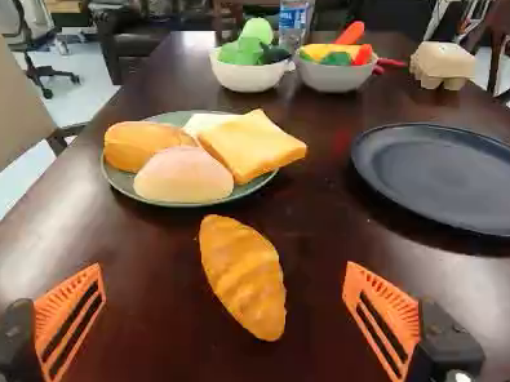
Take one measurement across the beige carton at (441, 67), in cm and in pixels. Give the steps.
Real span ~ 9.6 cm
Edge pixels: (441, 85), (443, 42)
Apparent span = sqrt((443 - 441)**2 + (85 - 42)**2) = 43 px
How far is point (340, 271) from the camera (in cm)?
30.2
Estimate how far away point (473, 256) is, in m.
0.31
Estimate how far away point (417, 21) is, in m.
2.81
